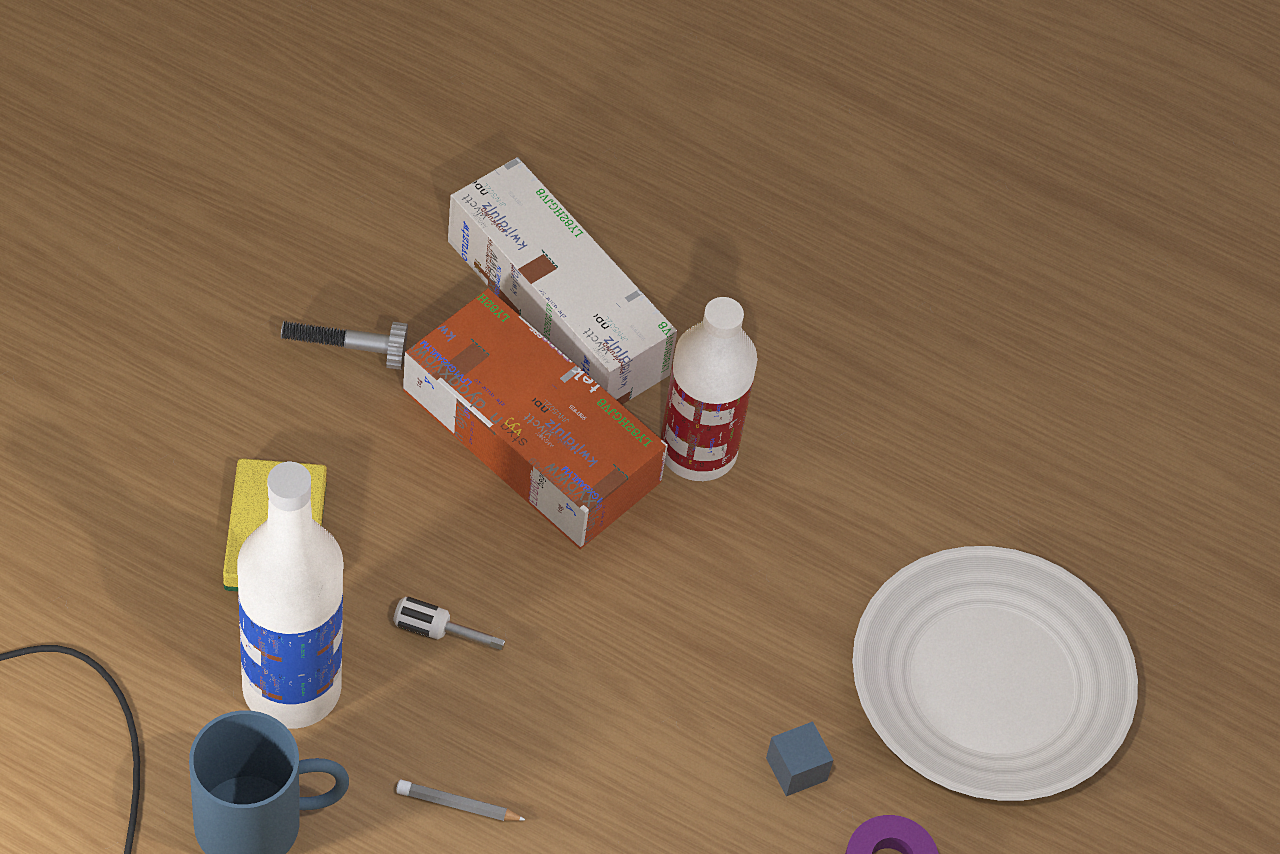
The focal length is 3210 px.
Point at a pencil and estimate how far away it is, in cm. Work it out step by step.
Location: (456, 801)
Opposite edges: (397, 786), (523, 818)
Span in pixels = sqrt((523 - 397)**2 + (818 - 786)**2) = 130 px
True span ~ 9.9 cm
Depth = focal length * true span / span in pixels = 3210 * 9.9 / 130 = 244.5 cm
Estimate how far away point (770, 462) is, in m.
2.613
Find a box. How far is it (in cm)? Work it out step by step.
Location: (534, 418)
Opposite edges: (435, 328), (632, 505)
Span in pixels = sqrt((632 - 435)**2 + (505 - 328)**2) = 265 px
True span ~ 21.4 cm
Depth = focal length * true span / span in pixels = 3210 * 21.4 / 265 = 259.2 cm
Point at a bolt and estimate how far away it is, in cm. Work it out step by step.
Location: (354, 339)
Opposite edges: (281, 329), (405, 346)
Span in pixels = sqrt((405 - 281)**2 + (346 - 329)**2) = 125 px
True span ~ 10.4 cm
Depth = focal length * true span / span in pixels = 3210 * 10.4 / 125 = 267.1 cm
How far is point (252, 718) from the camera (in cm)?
233.8
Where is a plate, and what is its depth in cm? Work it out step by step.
Location: (995, 673)
Opposite edges: (866, 609), (1124, 737)
Span in pixels = sqrt((1124 - 866)**2 + (737 - 609)**2) = 288 px
True span ~ 22.3 cm
Depth = focal length * true span / span in pixels = 3210 * 22.3 / 288 = 248.6 cm
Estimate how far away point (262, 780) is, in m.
2.417
